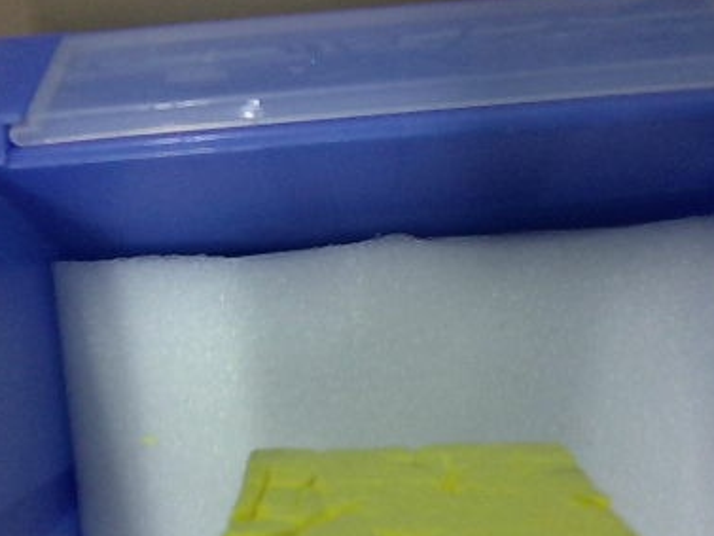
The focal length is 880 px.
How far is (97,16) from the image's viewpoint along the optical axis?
254mm

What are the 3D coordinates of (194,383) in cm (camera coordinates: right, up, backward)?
(-4.3, -3.1, -23.1)

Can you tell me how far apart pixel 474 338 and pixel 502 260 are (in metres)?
0.02

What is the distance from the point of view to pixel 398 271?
0.23m

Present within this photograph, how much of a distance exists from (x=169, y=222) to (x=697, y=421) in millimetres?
147

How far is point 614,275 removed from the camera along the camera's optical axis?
230mm

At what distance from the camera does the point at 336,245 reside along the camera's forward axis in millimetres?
237

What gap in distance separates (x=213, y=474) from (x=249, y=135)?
0.09m

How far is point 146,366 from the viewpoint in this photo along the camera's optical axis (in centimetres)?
23.1

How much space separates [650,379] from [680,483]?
2.9 cm

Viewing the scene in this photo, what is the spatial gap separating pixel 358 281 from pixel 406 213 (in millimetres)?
22

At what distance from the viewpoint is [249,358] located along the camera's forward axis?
0.23 metres

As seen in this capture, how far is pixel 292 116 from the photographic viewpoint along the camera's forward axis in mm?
194

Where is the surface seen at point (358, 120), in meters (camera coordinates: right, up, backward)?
(0.000, 0.032, -0.194)

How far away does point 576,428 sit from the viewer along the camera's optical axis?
0.23 meters

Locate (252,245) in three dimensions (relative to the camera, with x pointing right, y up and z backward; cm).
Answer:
(-2.8, 0.6, -23.6)

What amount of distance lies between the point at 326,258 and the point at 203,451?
61mm

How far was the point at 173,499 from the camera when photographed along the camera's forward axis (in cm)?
23.0
